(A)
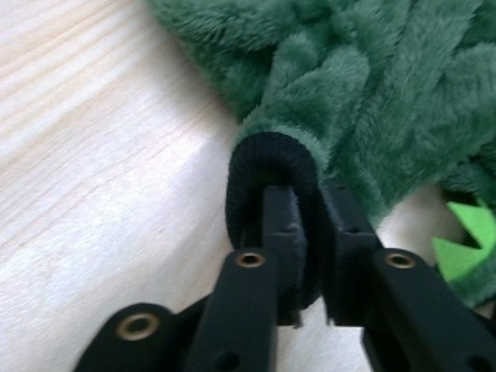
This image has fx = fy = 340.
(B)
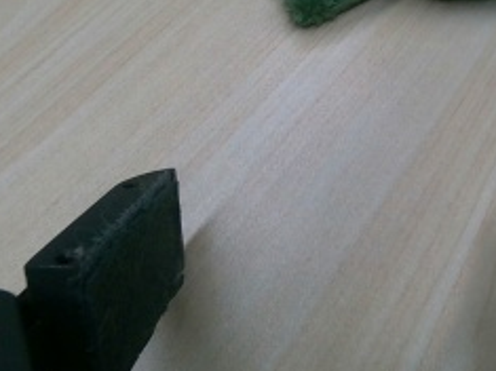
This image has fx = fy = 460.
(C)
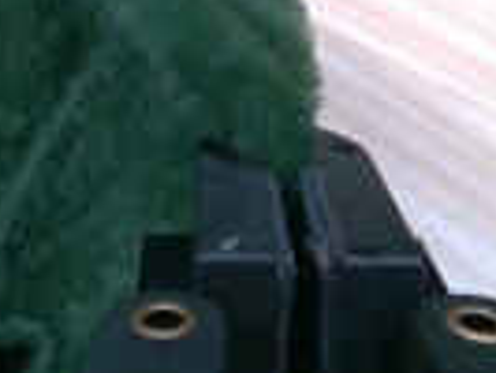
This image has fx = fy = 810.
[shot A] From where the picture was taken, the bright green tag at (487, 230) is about 11.1 centimetres away.
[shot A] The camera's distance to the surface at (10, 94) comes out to 11.7 centimetres.
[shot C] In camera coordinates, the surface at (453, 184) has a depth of 22.0 centimetres.
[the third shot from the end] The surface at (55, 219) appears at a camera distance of 10.5 centimetres.
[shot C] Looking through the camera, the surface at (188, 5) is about 9.1 centimetres away.
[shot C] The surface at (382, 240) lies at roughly 7.7 centimetres from the camera.
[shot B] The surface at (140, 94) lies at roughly 13.0 centimetres from the camera.
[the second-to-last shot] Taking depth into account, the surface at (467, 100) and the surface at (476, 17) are 3.1 centimetres apart.
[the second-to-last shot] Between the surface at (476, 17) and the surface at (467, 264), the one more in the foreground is the surface at (467, 264).
